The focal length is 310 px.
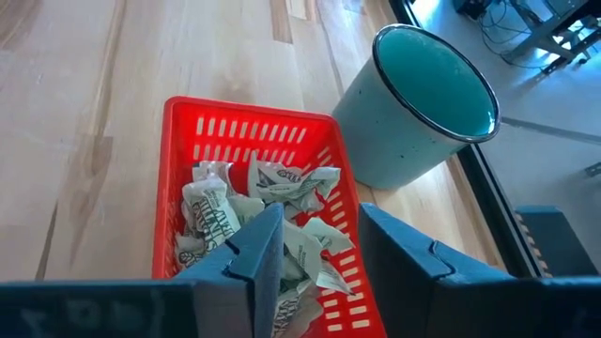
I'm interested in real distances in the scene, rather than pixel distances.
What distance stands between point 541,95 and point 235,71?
10.742ft

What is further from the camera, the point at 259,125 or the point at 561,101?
the point at 561,101

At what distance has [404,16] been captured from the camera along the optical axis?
0.449 metres

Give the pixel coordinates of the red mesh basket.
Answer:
[189,141]

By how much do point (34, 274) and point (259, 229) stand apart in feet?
0.502

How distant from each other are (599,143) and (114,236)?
3.571 meters

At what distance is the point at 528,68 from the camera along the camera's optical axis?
285.3cm

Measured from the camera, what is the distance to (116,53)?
24.5 cm

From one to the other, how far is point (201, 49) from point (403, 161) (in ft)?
0.673

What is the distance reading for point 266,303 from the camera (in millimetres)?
67

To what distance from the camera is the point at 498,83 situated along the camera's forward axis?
247.0 centimetres

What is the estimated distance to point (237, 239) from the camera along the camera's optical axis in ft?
0.251

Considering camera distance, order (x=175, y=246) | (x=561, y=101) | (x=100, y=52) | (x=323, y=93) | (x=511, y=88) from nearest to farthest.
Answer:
1. (x=175, y=246)
2. (x=100, y=52)
3. (x=323, y=93)
4. (x=511, y=88)
5. (x=561, y=101)

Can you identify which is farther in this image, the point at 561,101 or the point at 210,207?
the point at 561,101

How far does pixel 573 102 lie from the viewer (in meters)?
2.790

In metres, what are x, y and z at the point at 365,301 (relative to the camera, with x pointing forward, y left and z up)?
(0.168, -0.037, -0.074)

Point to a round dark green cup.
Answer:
(423, 104)

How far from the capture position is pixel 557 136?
2370 mm

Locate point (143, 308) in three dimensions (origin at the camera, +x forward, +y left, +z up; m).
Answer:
(0.036, 0.018, -0.017)
